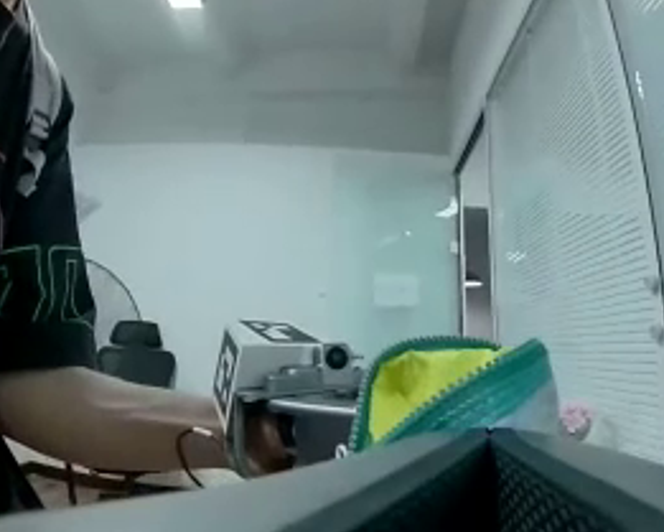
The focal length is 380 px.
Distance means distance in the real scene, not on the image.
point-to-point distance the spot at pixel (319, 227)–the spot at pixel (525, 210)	5.2ft
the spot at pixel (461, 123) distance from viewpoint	7.6ft
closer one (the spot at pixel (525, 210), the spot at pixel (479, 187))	The spot at pixel (525, 210)
